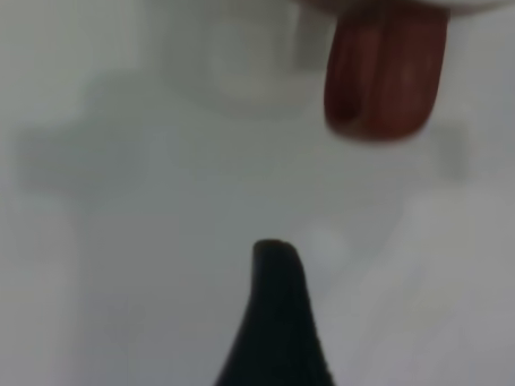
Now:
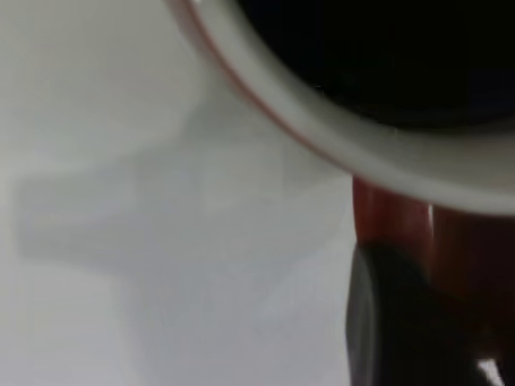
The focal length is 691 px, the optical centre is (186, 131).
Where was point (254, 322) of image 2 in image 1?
[459, 137]
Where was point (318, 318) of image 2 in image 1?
[506, 150]
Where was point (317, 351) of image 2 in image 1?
[495, 175]
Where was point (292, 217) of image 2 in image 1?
out of view
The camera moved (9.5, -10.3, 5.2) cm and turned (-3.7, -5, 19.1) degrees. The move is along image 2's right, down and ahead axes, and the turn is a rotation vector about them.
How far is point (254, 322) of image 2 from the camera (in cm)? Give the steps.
In image 1: (459, 137)
Lens distortion: small
Without the rotation = (459, 137) rotated by (3.7, 5, -19.1) degrees = (511, -12)
Parallax in y = -12 − 322 = -334 px
Pixels from centre = -12 − 131 = -143 px
Depth = (focal length × move down − pixels from centre × move ahead) / parallax = (691 × (-10.3) − (-143) × 5.2) / (-334) = (-7117.3 − (-743.6)) / (-334) = -6373.7 / (-334) = 19.1 cm
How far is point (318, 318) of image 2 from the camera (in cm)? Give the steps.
In image 1: (506, 150)
Lens distortion: small
Without the rotation = (506, 150) rotated by (3.7, 5, -19.1) degrees = (564, -16)
Parallax in y = -16 − 318 = -334 px
Pixels from centre = -16 − 131 = -147 px
Depth = (focal length × move down − pixels from centre × move ahead) / parallax = (691 × (-10.3) − (-147) × 5.2) / (-334) = (-7117.3 − (-764.4)) / (-334) = -6352.9 / (-334) = 19.0 cm
